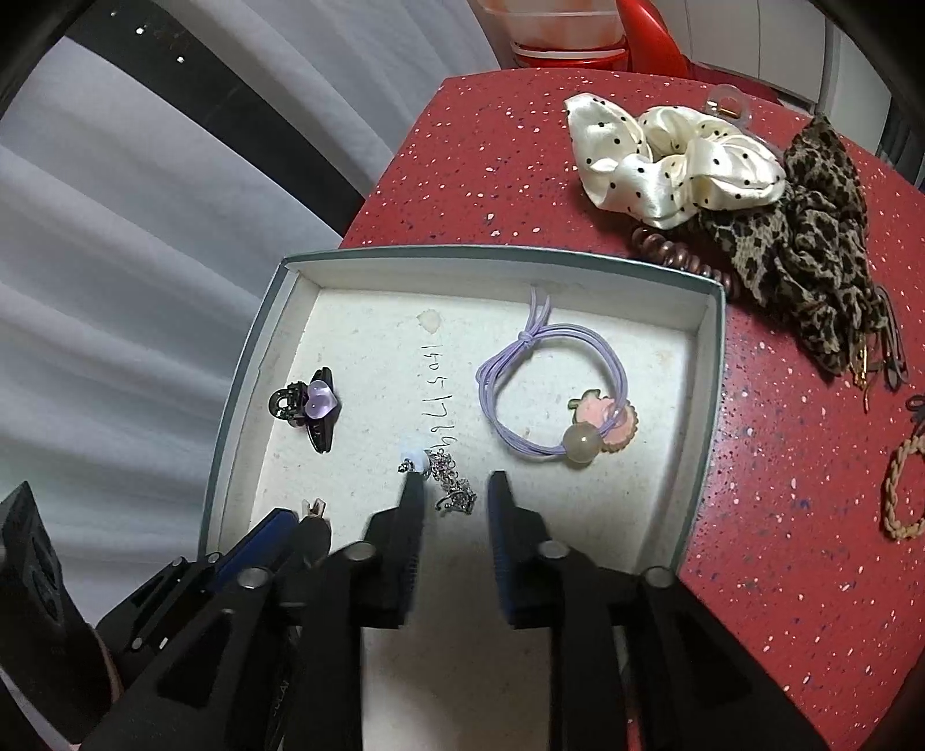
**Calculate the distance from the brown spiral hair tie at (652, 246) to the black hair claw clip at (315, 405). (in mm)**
About 162 mm

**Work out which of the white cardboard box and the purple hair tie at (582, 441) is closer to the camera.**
The purple hair tie

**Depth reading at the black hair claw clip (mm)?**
About 159 mm

